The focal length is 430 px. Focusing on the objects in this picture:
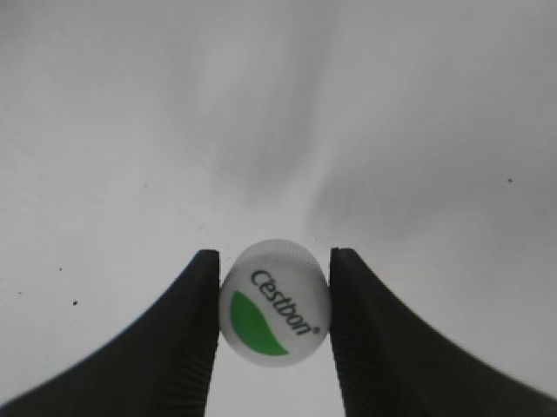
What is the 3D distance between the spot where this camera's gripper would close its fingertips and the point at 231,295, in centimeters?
1.6

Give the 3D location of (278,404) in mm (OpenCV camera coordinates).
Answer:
(-1, 84, 170)

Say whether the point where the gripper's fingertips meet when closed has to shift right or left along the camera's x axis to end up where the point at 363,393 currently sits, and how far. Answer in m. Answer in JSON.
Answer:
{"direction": "right", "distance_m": 0.018}

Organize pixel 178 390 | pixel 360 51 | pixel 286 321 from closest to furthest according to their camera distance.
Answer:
1. pixel 178 390
2. pixel 286 321
3. pixel 360 51

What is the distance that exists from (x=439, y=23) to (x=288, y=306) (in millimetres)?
94

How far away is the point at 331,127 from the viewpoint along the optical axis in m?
0.139

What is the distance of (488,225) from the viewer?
14.4cm

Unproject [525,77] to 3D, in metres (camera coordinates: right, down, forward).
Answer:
(0.074, -0.035, 0.131)

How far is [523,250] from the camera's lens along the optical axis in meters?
0.145

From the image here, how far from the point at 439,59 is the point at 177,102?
0.084m

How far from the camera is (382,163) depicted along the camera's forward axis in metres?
0.141

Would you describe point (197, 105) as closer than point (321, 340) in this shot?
No

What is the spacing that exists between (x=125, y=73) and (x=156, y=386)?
4.25 inches

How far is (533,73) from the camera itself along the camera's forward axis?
0.130 metres

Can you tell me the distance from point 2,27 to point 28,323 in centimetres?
11.0

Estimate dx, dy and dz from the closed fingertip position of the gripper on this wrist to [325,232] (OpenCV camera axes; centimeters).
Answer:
(1.7, -1.1, 2.8)

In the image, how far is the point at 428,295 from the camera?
152 mm

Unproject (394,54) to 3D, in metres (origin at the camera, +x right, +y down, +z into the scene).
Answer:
(0.035, -0.043, 0.132)

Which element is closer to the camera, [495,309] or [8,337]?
[495,309]

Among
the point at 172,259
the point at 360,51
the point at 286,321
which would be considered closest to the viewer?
the point at 286,321

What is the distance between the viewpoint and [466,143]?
0.137 metres

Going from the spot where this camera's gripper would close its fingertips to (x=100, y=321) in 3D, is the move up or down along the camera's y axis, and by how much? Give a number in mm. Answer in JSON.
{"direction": "down", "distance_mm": 25}

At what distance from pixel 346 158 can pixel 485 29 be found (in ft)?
0.182

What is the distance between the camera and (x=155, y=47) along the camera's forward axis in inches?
5.41

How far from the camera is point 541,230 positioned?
143mm

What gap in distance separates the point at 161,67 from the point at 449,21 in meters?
0.090

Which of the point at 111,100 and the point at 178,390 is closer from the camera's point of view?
the point at 178,390
